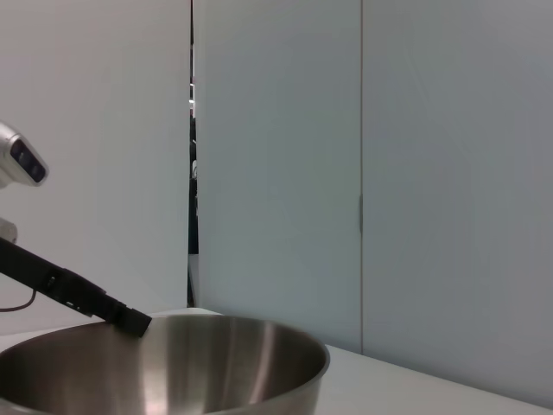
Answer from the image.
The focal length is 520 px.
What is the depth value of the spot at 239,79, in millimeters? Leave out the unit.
836

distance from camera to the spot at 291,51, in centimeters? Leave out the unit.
74.7

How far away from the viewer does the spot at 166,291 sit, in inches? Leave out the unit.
36.2

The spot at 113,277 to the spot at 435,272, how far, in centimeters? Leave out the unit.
51.7

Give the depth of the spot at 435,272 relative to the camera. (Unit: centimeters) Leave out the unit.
59.4

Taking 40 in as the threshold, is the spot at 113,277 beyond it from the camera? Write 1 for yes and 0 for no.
0

